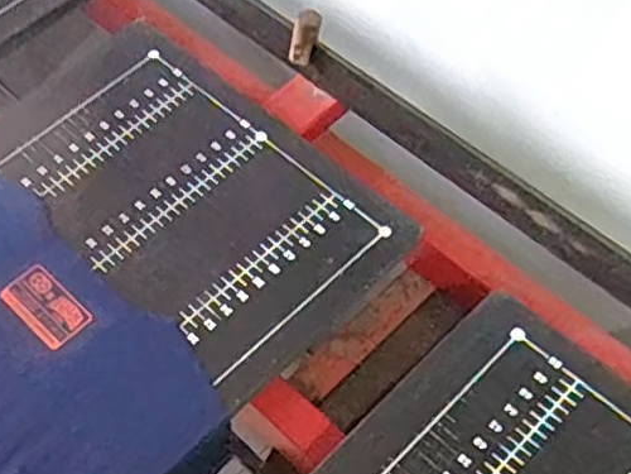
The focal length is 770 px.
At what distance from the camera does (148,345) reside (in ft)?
2.107

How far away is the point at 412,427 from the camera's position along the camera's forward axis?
0.625 m

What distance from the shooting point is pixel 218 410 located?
0.618 meters

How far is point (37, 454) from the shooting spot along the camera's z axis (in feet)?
1.927

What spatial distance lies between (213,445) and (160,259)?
7.33 inches

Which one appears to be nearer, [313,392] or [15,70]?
[313,392]

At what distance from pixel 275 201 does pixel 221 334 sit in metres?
0.146

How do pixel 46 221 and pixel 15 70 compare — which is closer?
pixel 46 221

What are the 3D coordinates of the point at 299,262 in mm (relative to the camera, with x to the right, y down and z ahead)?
(-16, 24, 709)

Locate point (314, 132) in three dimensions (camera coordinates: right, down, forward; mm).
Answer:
(-3, -107, 825)

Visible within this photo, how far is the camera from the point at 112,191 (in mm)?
738

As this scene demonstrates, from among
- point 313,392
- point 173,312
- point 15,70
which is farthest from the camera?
point 15,70

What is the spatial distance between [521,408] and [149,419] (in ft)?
0.998

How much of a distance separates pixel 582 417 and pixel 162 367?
346mm

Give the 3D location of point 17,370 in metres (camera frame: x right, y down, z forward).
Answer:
(-0.256, 0.114, 0.623)

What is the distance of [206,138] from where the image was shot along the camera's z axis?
780 mm

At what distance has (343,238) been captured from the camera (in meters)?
0.725

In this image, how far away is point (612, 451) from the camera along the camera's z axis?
632 mm

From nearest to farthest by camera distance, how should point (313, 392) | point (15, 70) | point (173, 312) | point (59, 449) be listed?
point (59, 449) < point (173, 312) < point (313, 392) < point (15, 70)

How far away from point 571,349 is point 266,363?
256 mm

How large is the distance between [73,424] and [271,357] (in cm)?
17.7

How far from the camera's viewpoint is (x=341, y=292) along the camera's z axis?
0.702 m
